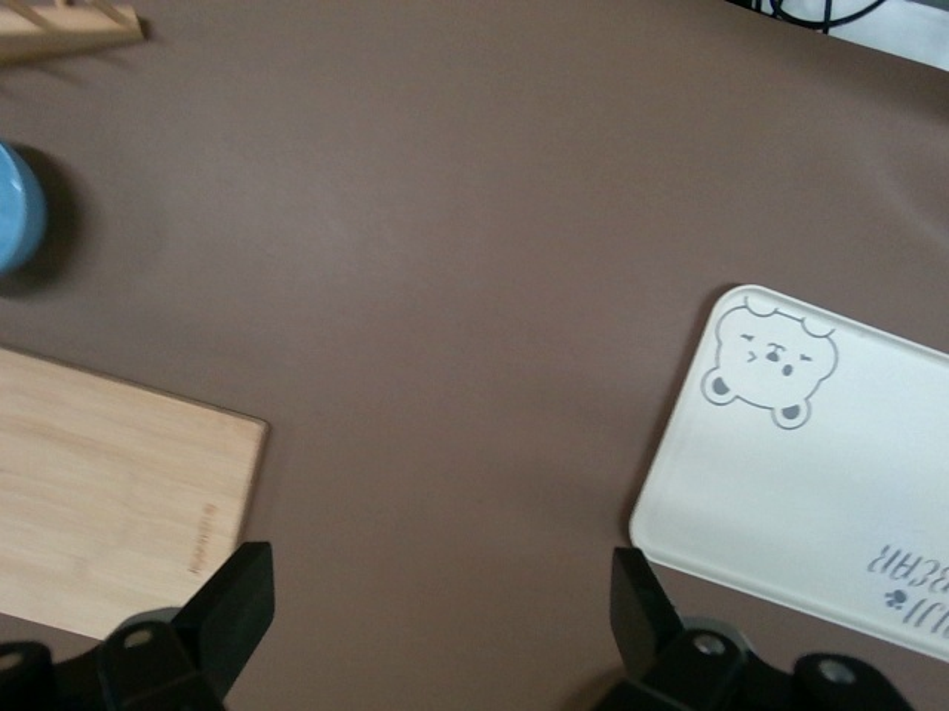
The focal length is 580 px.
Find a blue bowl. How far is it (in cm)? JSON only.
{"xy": [21, 196], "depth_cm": 45.0}
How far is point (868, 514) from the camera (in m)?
0.529
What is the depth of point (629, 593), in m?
0.131
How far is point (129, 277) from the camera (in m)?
0.509
